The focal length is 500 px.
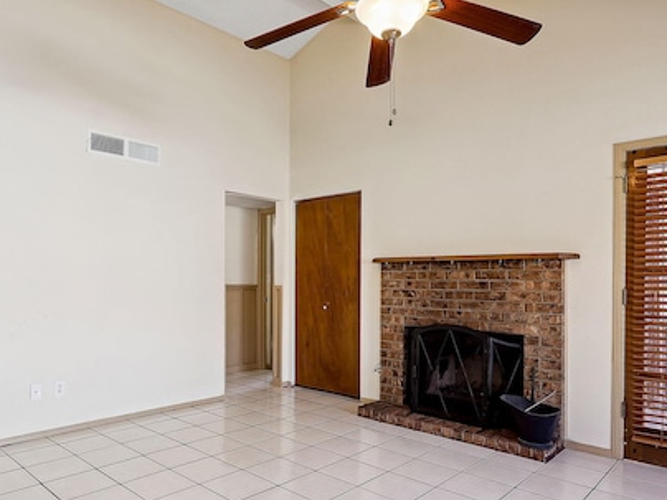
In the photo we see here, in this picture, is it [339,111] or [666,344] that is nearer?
[666,344]

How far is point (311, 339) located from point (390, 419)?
1.52 m

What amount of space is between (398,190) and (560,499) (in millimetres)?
2796

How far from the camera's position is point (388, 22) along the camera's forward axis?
2.33 m

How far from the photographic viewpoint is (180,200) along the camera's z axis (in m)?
4.55

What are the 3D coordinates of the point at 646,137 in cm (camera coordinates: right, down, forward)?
(204, -72, 359)

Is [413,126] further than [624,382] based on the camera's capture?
Yes

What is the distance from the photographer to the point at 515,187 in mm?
4090

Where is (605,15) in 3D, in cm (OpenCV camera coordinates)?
(183, -158, 375)

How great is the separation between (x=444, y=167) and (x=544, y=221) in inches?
37.5

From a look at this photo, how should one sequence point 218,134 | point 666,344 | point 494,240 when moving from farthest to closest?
1. point 218,134
2. point 494,240
3. point 666,344

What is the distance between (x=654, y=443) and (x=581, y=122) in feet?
7.31

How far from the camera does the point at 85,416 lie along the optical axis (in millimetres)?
3759

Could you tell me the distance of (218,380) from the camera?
482 cm

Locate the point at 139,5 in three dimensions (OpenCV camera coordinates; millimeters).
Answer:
(-1684, -2095, 4307)

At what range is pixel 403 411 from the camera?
432 centimetres

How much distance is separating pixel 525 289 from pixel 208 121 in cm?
321

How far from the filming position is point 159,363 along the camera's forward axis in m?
4.32

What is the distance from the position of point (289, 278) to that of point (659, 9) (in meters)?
3.78

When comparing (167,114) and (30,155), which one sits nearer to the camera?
(30,155)

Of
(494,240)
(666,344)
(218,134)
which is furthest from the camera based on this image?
(218,134)

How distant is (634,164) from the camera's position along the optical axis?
142 inches

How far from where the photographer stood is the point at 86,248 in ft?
12.6
